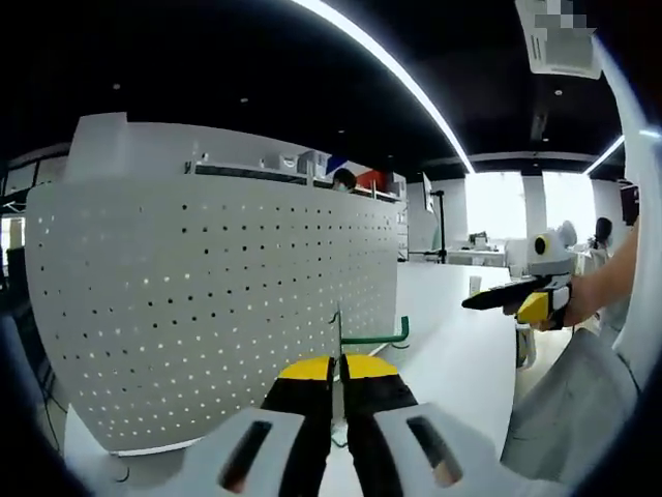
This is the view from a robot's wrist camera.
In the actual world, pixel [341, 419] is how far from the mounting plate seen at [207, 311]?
26.9 cm
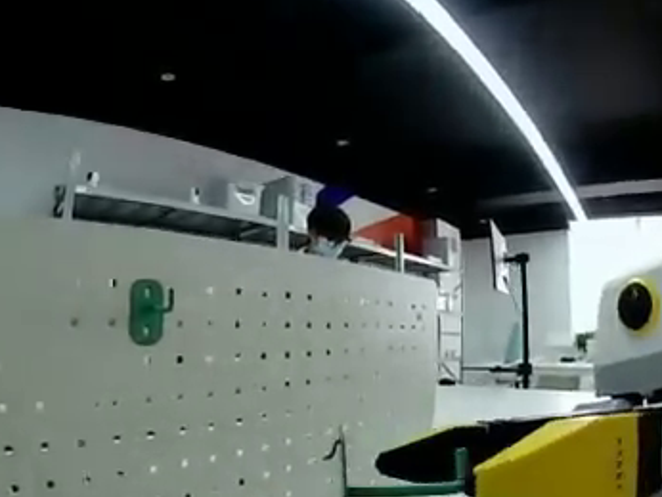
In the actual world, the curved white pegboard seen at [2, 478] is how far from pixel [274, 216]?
279.5 cm
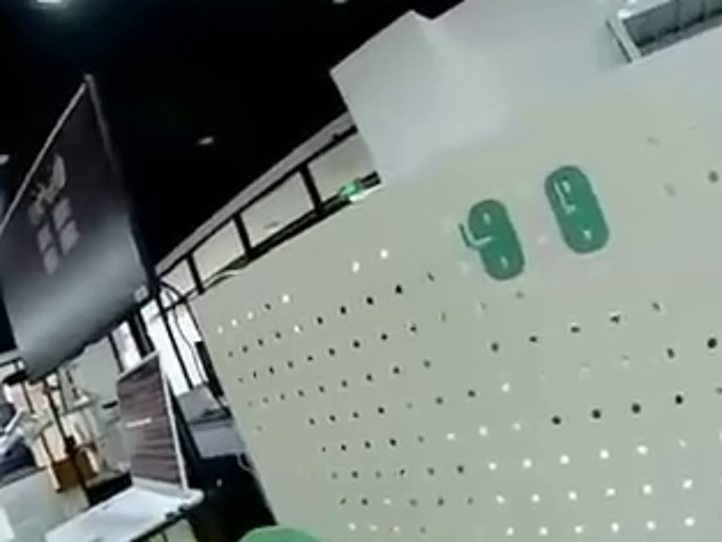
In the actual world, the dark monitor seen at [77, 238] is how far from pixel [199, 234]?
432.6 cm
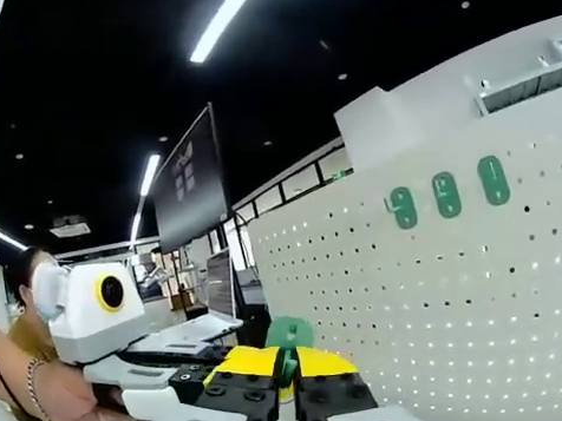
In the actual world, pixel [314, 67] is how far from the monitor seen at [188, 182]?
223.3 cm
